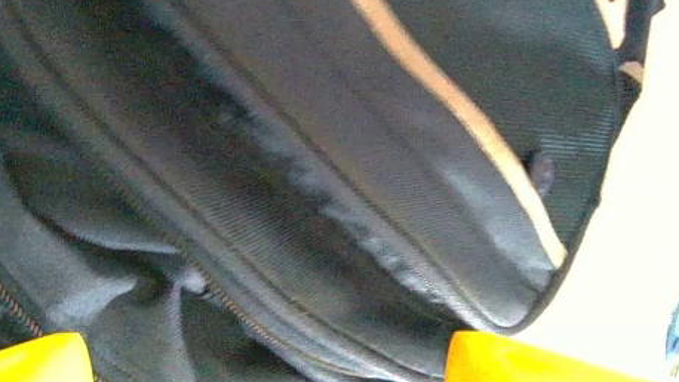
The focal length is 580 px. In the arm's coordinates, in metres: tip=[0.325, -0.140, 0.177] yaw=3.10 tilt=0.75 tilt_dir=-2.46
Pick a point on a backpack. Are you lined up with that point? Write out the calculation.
Backpack: pixel (243, 89)
Going straight down, the gripper lands at: (113, 278)
Error right in the picture ≈ 0.022 m
Error up in the picture ≈ 0.048 m
Picture right, in the arm's axes = (cos(yaw), sin(yaw)) = (cos(3.10), sin(3.10)) = (-0.999, 0.042)
Picture up, in the arm's axes = (-sin(yaw), cos(yaw)) = (-0.042, -0.999)
Move = error right * picture right + error up * picture up = 0.022 * (-0.999, 0.042) + 0.048 * (-0.042, -0.999) = (-0.024, -0.047) m
Target = tip + move = (0.325, -0.140) + (-0.024, -0.047) = (0.301, -0.187) m
Distance to move = sqrt((-0.024)^2 + (-0.047)^2) = 0.053 m
Lined up (within 0.02 m)? 0.053 >= 0.02, so no
